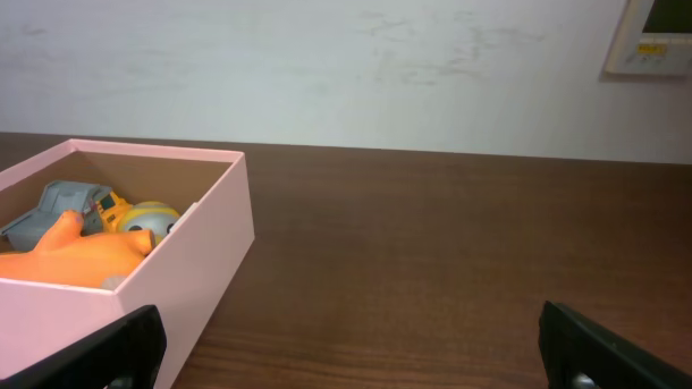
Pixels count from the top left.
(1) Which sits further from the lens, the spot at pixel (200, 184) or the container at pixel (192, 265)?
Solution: It would be the spot at pixel (200, 184).
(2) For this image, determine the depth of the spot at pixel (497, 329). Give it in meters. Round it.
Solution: Somewhere near 0.30 meters.
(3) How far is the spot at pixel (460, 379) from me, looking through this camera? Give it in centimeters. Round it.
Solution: It's 26 centimeters away.
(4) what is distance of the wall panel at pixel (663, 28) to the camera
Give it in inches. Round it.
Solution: 19 inches.
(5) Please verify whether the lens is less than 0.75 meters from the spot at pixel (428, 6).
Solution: Yes.
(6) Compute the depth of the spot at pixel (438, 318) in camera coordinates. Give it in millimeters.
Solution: 312 millimeters or so.
